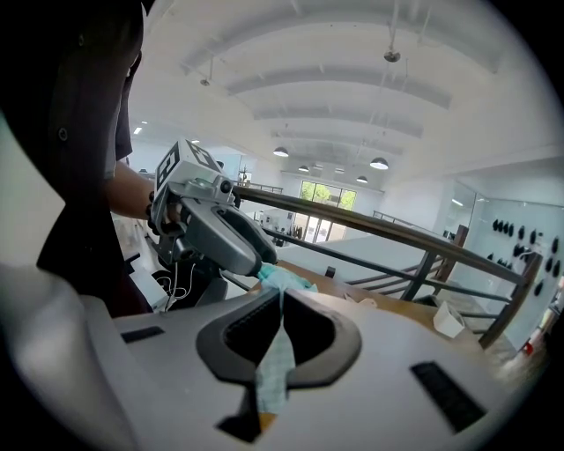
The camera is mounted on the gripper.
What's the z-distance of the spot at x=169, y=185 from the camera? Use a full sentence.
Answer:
The range from the camera to the spot at x=169, y=185 is 0.11 meters.
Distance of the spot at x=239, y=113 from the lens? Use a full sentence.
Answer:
The distance between the lens and the spot at x=239, y=113 is 3.75 meters.
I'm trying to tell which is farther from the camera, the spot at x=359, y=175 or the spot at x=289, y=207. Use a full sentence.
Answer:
Comparing the spot at x=289, y=207 and the spot at x=359, y=175, the more distant object is the spot at x=359, y=175.
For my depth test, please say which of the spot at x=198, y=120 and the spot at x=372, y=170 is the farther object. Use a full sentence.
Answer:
Of the pair the spot at x=198, y=120 and the spot at x=372, y=170, the one farther out is the spot at x=372, y=170.
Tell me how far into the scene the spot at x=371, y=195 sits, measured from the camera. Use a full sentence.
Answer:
Relative to the camera, the spot at x=371, y=195 sits at a depth of 5.50 meters.
